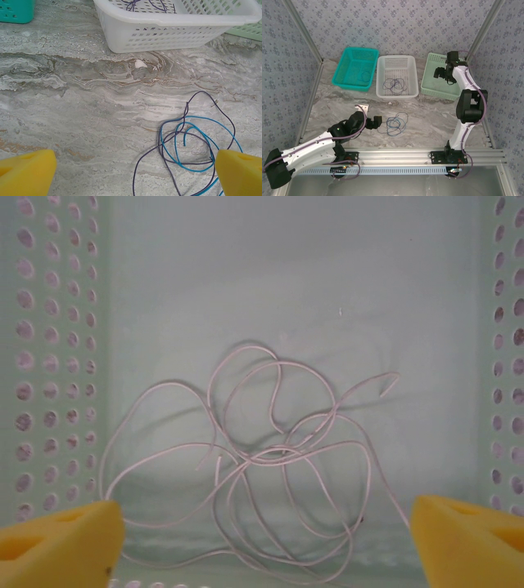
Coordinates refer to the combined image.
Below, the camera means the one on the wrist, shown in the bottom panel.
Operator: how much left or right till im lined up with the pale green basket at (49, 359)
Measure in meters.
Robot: Left 0.113 m
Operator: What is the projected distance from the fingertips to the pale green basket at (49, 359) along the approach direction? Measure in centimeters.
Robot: Around 8.8 cm
